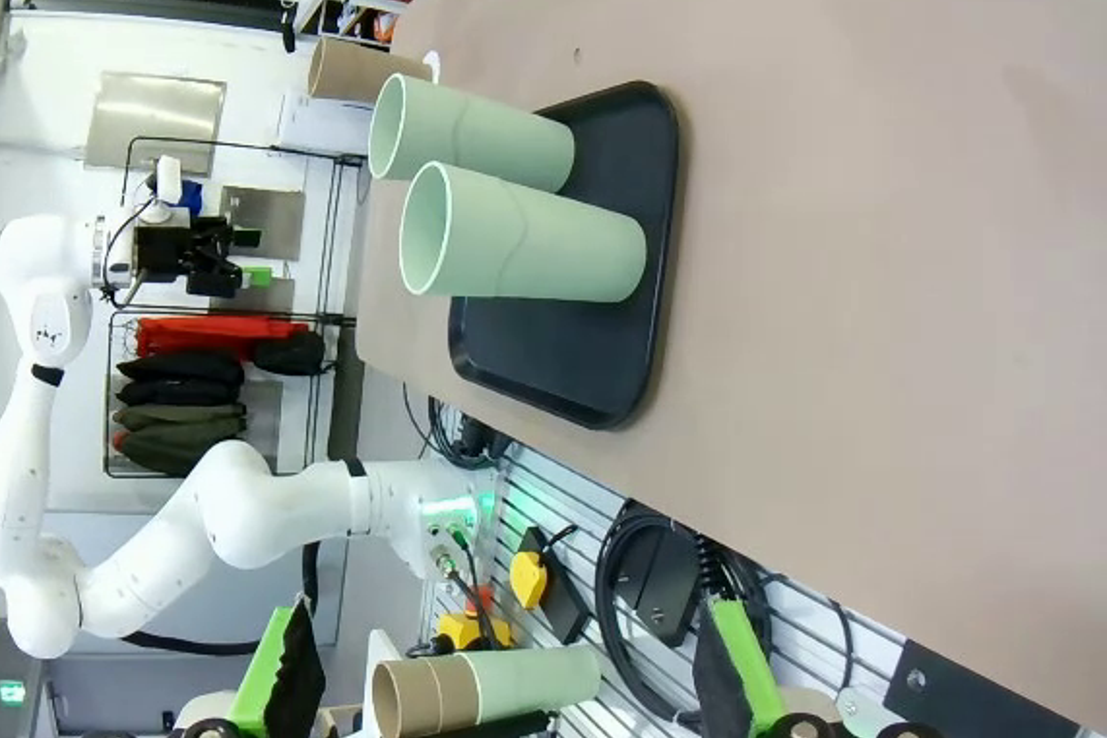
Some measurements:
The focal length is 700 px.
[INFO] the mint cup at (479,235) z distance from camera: 41 centimetres
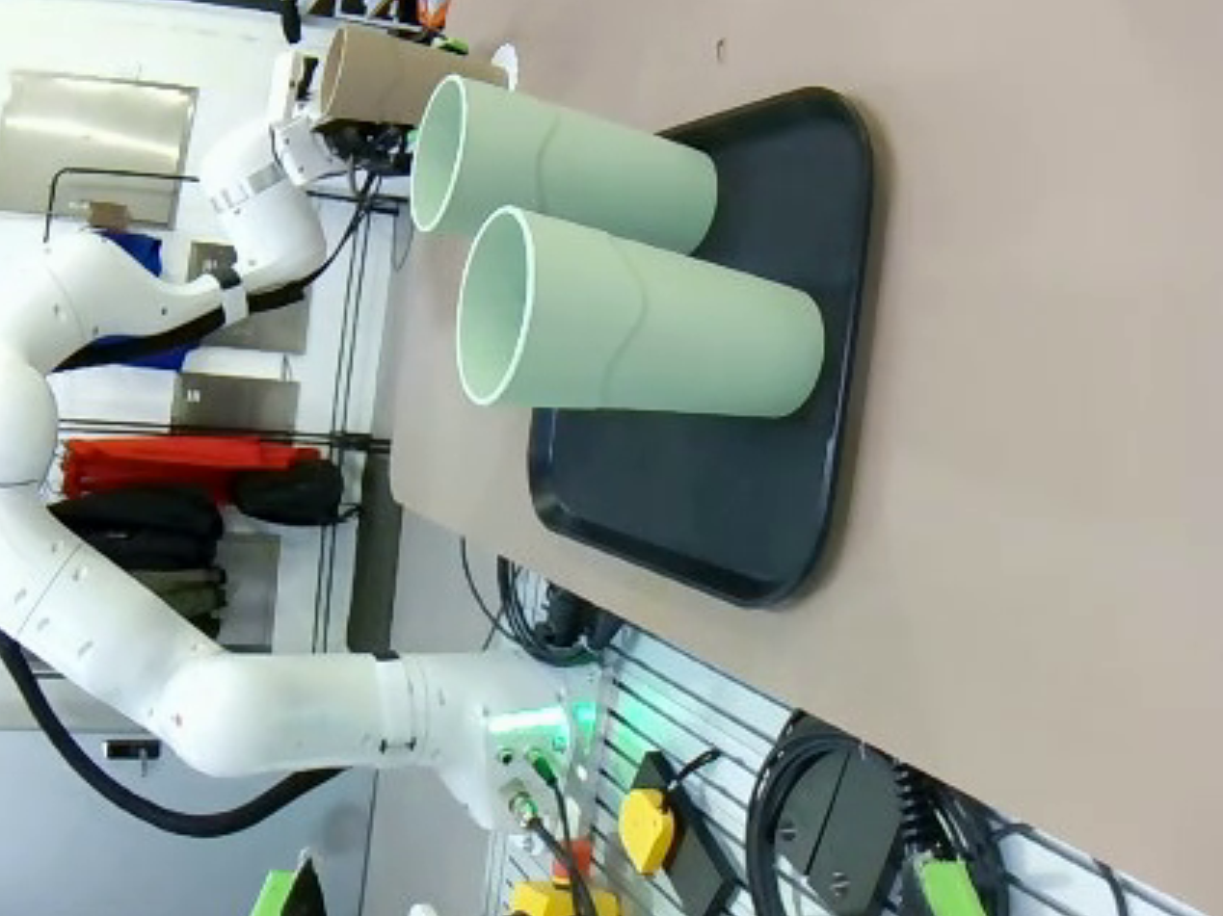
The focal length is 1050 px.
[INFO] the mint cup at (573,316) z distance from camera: 41 centimetres
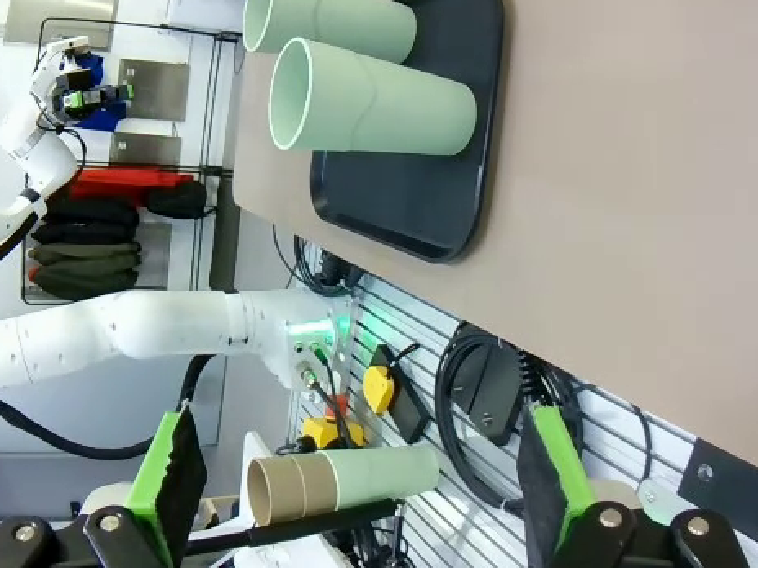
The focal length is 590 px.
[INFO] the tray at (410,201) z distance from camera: 58 centimetres
